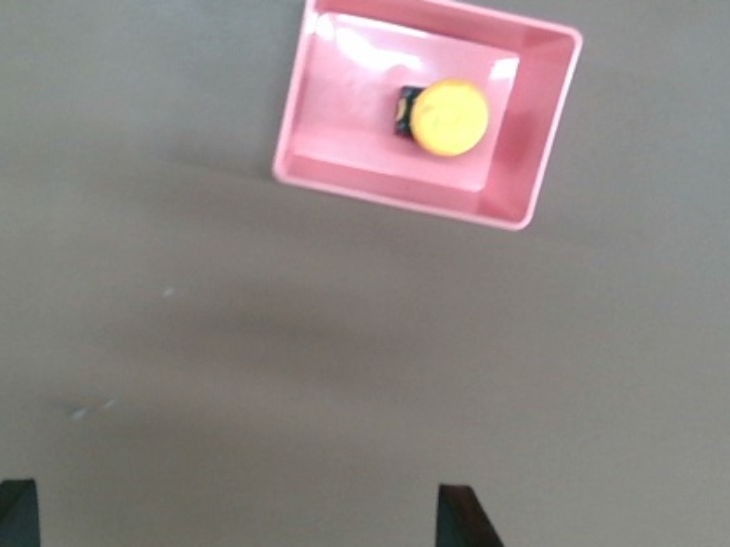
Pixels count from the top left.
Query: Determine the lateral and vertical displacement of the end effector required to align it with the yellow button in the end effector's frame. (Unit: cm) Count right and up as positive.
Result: [+9.5, +11.1]
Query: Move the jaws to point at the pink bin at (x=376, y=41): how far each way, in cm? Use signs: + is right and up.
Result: [+6.7, +16.1]
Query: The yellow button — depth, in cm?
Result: 34.8
